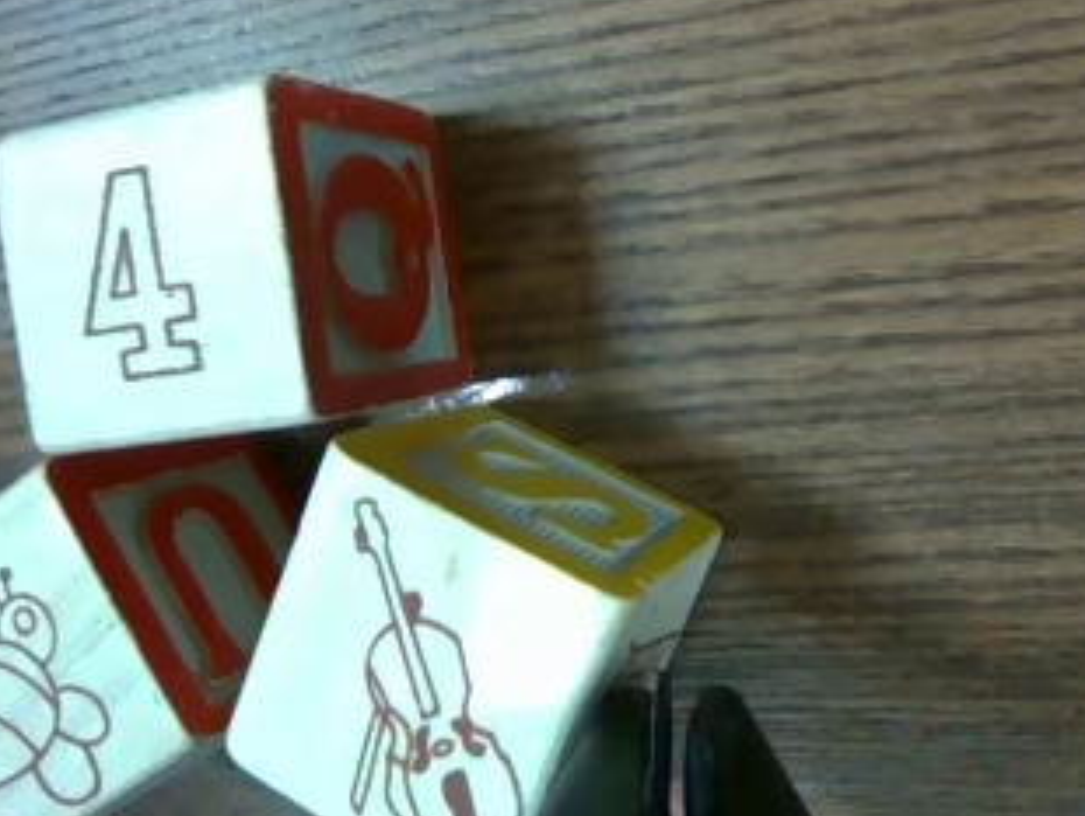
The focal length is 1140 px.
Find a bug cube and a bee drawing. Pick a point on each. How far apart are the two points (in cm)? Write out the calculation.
Bug cube: at (61, 639), depth ≈ 10.2 cm
Bee drawing: at (29, 723), depth ≈ 10.4 cm
Difference across the image ≈ 0.9 cm
Depth difference = 10.4 - 10.2 = 0.2 cm
Distance = √(difference across the image² + depth difference²) = √(0.9² + 0.2²) = 0.9 cm
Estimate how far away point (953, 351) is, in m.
0.11
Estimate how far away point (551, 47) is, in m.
0.12
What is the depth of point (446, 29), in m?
0.12
